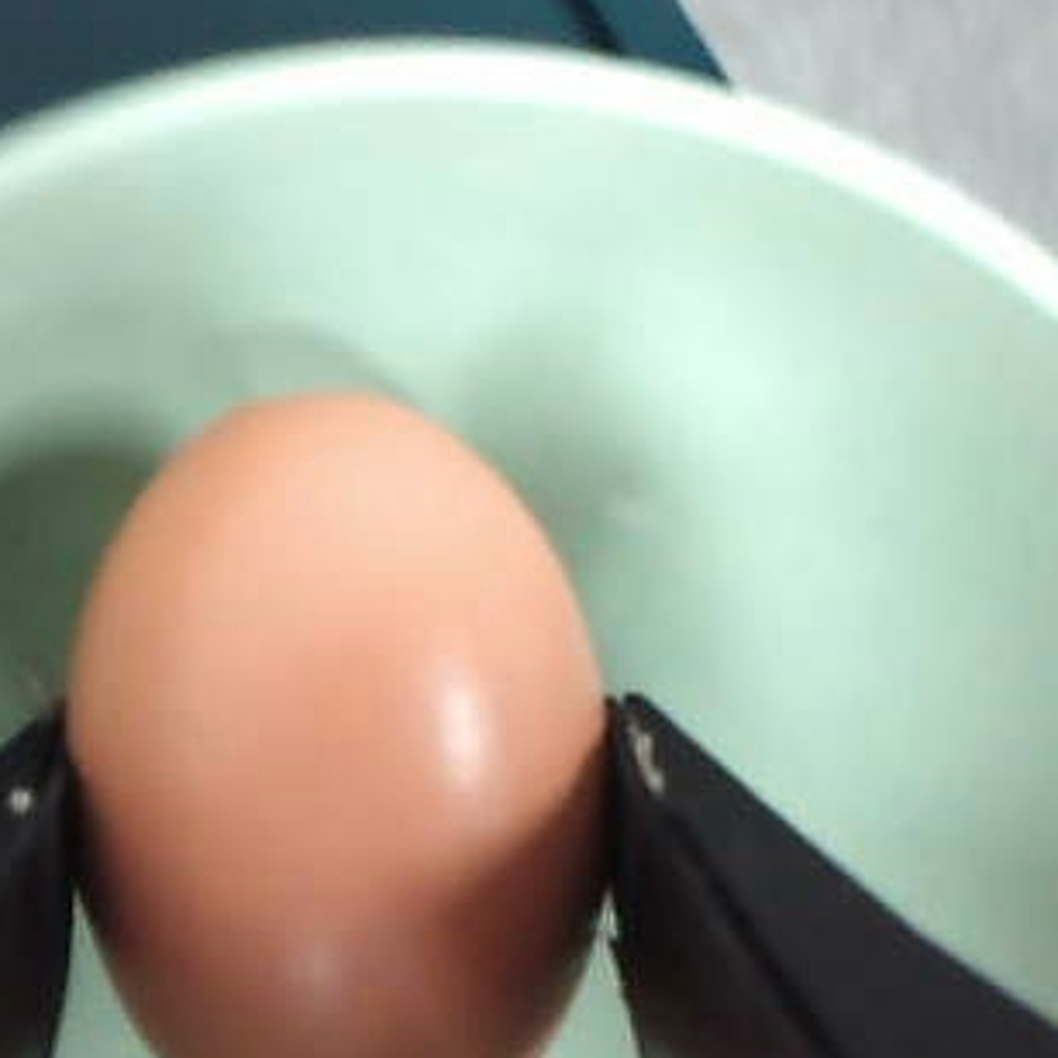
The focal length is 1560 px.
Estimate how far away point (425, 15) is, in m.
0.189
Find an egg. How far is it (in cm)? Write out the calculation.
Position in the image: (339, 697)
Edge pixels: (76, 774), (600, 785)
Apparent size = sqrt((600 - 76)^2 + (785 - 774)^2) = 524 px
True size ≈ 3.9 cm
Distance = focal length * true size / apparent size = 1560 * 3.9 / 524 = 11.6 cm
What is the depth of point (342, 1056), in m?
0.108
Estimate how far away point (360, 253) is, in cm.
13.3
